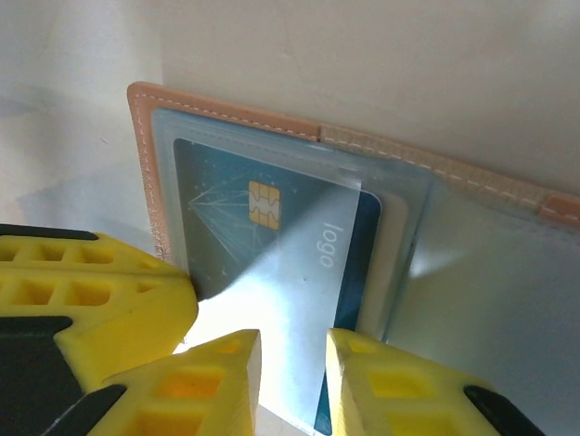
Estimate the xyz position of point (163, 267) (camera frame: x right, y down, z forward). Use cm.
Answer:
(-3.9, 1.5, 11.3)

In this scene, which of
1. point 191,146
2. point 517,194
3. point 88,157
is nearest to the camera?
point 517,194

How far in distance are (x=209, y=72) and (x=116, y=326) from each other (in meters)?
0.07

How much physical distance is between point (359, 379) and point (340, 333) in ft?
0.07

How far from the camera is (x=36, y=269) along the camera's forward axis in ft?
0.32

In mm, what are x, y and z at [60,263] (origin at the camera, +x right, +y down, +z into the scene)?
(-65, 13, 102)

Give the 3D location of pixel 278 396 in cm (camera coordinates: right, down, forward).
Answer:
(-0.4, 5.8, 11.8)

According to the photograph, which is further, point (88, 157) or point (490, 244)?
point (88, 157)

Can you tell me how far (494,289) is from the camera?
71mm

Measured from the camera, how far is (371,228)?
0.07m

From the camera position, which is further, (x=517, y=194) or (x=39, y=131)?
(x=39, y=131)

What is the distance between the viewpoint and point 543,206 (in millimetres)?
62

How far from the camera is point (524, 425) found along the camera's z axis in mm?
53

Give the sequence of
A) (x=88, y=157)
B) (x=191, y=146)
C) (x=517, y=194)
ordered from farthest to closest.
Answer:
(x=88, y=157), (x=191, y=146), (x=517, y=194)

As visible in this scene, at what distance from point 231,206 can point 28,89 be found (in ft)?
0.38

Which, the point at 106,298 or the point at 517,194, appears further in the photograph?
the point at 106,298

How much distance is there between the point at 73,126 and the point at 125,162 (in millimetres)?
30

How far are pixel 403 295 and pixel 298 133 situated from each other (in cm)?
4.3

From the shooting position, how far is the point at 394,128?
72 millimetres

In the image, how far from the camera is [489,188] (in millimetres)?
66

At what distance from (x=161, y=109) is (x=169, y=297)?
5.2 centimetres

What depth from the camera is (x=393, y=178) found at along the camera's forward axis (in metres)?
0.07

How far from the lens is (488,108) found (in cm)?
6.1
